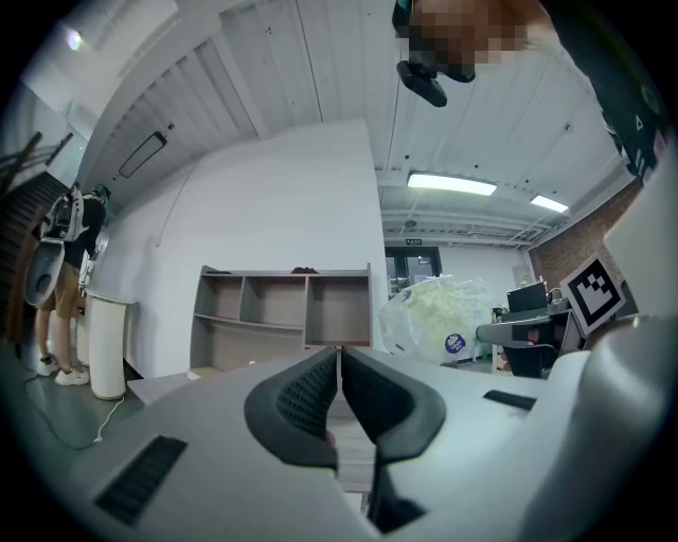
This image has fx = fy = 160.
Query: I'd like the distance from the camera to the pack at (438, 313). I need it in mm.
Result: About 190 mm.
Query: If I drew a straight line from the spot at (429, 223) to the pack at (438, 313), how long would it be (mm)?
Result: roughly 3356 mm
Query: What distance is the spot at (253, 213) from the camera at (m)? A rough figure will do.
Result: Its depth is about 0.92 m.
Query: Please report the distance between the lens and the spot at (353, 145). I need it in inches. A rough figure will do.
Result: 42 in or so.
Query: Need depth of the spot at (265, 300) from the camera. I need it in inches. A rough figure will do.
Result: The depth is 29 in.
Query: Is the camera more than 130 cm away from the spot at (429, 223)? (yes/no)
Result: Yes
